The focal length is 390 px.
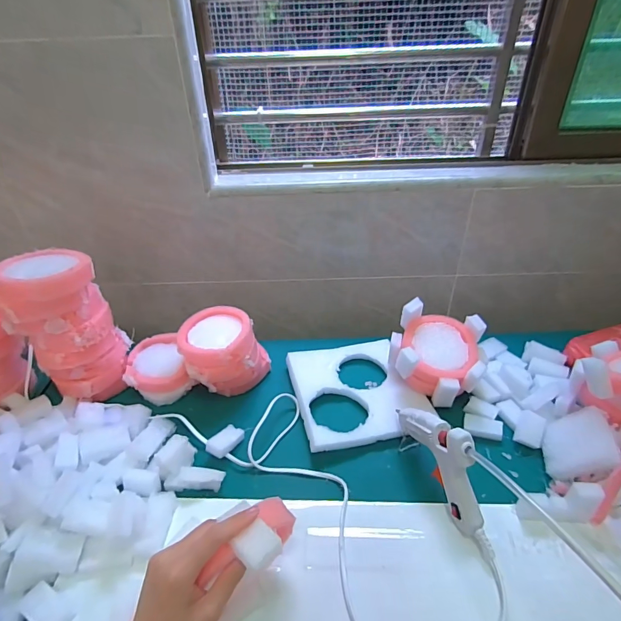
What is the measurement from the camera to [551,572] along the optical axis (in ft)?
1.261

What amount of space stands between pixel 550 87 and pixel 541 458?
0.574 metres

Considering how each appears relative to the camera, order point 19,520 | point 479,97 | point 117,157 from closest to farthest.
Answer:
point 19,520
point 117,157
point 479,97

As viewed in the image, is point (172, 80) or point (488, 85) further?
point (488, 85)

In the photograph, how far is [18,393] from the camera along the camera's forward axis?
56.7 centimetres

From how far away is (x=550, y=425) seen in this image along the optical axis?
1.658 feet

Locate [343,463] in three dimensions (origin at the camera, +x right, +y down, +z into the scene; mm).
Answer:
(42, 193, 500)

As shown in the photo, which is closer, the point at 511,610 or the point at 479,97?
the point at 511,610

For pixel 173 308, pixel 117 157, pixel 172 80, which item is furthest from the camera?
pixel 173 308

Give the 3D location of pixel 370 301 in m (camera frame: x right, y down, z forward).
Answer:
(0.120, -0.019, 0.792)

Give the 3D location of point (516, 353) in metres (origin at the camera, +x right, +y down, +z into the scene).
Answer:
(0.334, 0.069, 0.641)

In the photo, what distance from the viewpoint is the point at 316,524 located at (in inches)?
16.77

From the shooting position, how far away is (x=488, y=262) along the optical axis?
761mm

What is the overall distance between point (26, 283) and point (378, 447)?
1.540 feet

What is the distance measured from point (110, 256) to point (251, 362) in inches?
15.42

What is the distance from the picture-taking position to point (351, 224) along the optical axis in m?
0.712

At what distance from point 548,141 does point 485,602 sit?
0.700 meters

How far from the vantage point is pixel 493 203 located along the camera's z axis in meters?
0.685

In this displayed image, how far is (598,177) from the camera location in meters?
0.666

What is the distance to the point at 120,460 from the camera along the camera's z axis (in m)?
0.471

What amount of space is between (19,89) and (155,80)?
20.6cm

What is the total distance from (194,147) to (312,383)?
1.364ft

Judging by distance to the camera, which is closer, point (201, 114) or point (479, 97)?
point (201, 114)
